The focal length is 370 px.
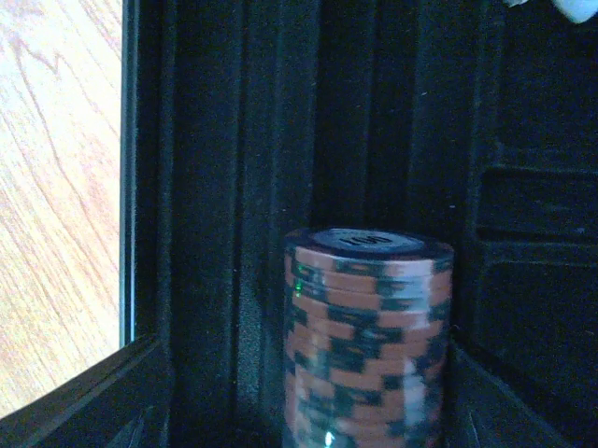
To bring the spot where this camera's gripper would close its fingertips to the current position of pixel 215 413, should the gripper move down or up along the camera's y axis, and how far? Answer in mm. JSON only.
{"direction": "down", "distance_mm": 32}

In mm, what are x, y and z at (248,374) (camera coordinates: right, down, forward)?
(-17, 50, 121)

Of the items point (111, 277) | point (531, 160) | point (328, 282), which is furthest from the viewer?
point (111, 277)

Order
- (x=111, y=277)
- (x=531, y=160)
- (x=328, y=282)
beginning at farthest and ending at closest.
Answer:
(x=111, y=277) > (x=531, y=160) > (x=328, y=282)

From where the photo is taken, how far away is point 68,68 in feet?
0.48

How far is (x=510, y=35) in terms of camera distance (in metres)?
0.10

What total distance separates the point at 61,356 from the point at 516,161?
0.19 meters

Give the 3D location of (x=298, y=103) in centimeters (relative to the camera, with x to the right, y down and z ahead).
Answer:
(0.0, -3.5, 10.7)

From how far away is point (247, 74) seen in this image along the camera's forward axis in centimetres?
11.4

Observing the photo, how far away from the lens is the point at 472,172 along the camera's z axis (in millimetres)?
99

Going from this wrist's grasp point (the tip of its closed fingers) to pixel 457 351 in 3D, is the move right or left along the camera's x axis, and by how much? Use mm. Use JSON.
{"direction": "right", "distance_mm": 35}

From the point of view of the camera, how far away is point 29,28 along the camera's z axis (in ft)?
0.48

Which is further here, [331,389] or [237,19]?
[237,19]

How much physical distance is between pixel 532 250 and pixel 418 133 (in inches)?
1.78

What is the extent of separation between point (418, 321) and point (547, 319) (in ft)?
0.17

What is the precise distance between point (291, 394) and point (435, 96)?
87 millimetres

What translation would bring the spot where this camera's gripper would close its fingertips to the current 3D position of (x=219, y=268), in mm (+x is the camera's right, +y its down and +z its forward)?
(-27, -19, 25)

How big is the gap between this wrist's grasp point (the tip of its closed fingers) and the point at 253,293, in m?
0.03

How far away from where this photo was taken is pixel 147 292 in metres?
0.11

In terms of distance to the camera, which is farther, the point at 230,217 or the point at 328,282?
the point at 230,217

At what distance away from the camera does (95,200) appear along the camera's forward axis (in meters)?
0.15

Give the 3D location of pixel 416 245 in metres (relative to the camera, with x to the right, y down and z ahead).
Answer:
(0.028, 0.005, 0.087)

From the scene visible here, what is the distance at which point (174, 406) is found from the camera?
12.6 centimetres

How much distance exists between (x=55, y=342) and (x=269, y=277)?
111 mm

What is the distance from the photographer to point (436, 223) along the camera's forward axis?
10.3 cm

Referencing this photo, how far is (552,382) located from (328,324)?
7.4 cm
